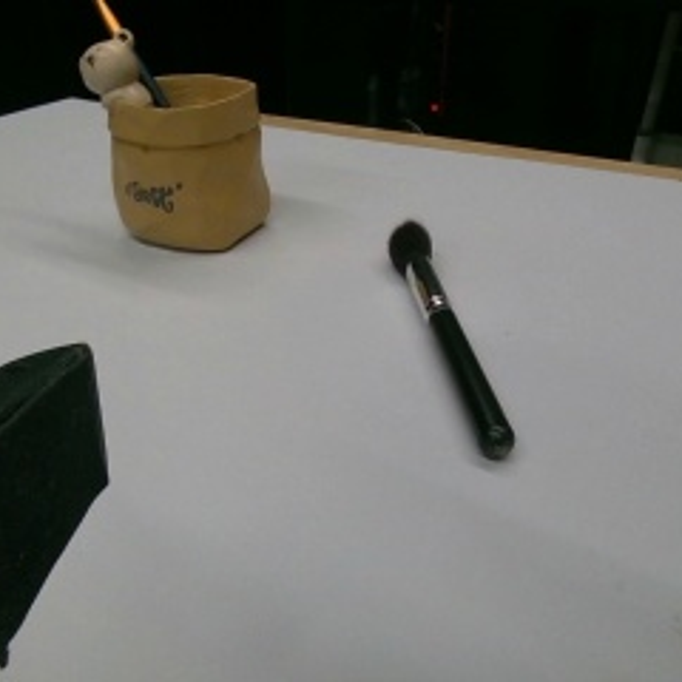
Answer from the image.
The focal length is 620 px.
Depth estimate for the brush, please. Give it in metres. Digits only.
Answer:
0.228
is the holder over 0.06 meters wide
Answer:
yes
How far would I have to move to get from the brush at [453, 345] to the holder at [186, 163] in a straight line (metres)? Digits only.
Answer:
0.166
